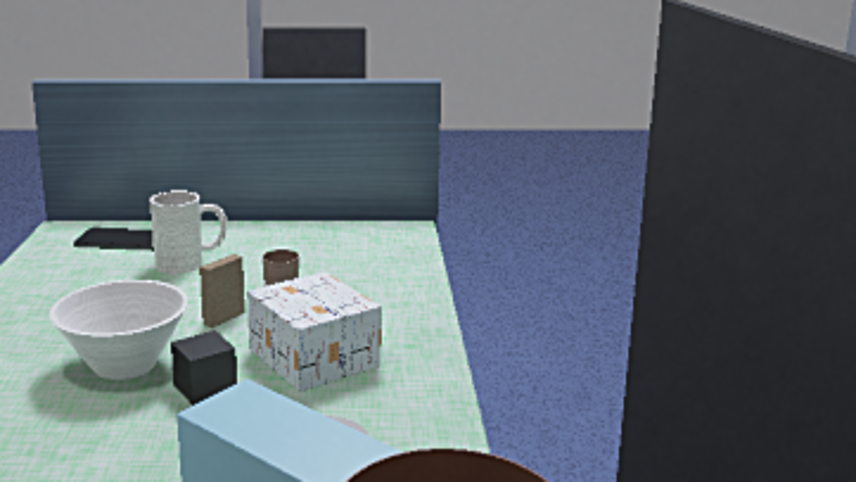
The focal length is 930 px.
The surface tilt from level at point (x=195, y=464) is 90 deg.
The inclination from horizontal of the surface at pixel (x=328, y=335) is 89 deg.
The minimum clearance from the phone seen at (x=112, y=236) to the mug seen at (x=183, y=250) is 1.0 in.
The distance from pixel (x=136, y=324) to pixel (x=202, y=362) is 6.2 in.
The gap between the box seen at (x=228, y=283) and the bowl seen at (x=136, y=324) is 1.9 in.
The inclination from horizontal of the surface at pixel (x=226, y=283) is 90 deg.
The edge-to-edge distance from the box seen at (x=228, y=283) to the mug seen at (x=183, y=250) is 5.8 in.
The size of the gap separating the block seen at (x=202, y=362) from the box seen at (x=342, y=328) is 2.1 in.
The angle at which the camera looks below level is 20 deg.
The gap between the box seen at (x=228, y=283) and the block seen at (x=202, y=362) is 4.3 in.
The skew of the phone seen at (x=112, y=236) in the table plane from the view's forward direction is 87 deg.
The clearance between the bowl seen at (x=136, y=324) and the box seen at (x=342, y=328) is 2.6 in.
